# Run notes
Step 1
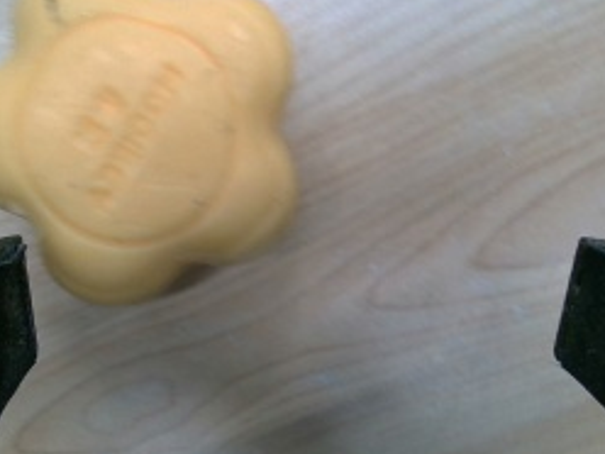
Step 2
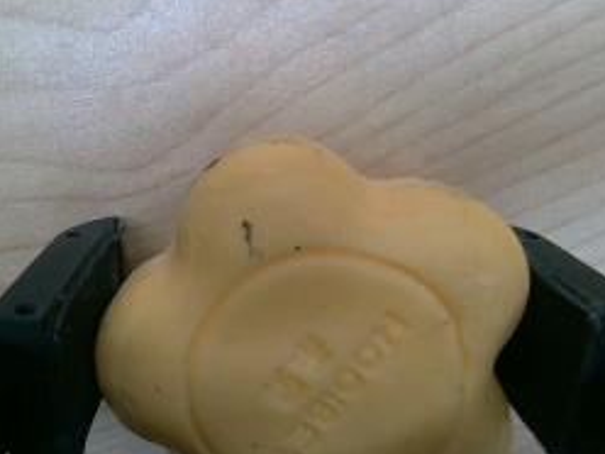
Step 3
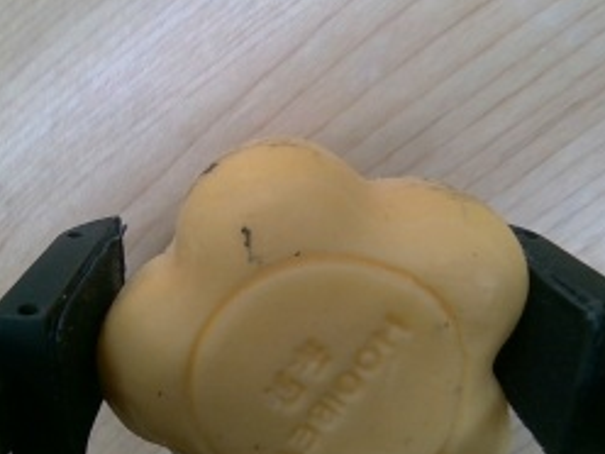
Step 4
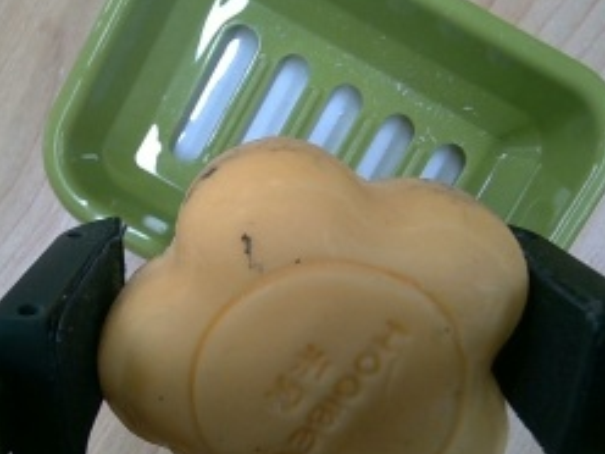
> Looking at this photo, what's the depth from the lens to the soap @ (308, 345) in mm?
61 mm.
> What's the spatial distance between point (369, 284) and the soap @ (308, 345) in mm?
10 mm.
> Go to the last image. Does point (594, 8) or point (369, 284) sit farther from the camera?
Point (594, 8).
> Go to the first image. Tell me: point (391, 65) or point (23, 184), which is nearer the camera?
Point (23, 184).
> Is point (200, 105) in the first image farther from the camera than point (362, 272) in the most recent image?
Yes.
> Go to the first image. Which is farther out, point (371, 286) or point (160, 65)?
Point (371, 286).
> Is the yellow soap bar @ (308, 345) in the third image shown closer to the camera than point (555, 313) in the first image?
Yes.
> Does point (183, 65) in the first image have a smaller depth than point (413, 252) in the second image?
No.
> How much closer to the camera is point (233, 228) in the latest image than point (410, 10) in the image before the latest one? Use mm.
58 mm.
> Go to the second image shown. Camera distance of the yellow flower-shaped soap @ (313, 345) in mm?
61 mm.
